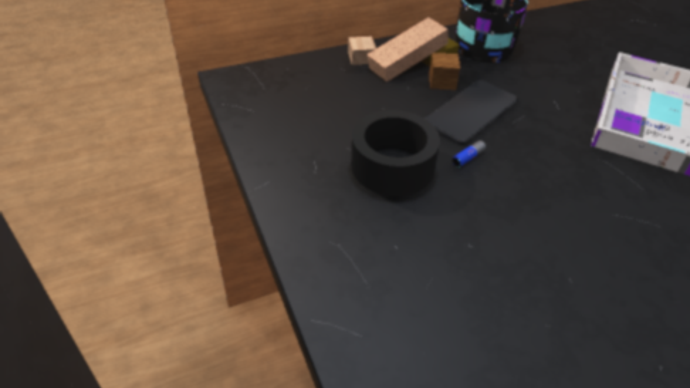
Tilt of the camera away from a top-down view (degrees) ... 45°
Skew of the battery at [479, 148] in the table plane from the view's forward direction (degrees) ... 48°
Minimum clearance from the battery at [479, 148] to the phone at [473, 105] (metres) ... 0.011 m
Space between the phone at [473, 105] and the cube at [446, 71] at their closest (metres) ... 0.013 m
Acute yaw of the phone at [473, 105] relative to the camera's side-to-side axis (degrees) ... 47°
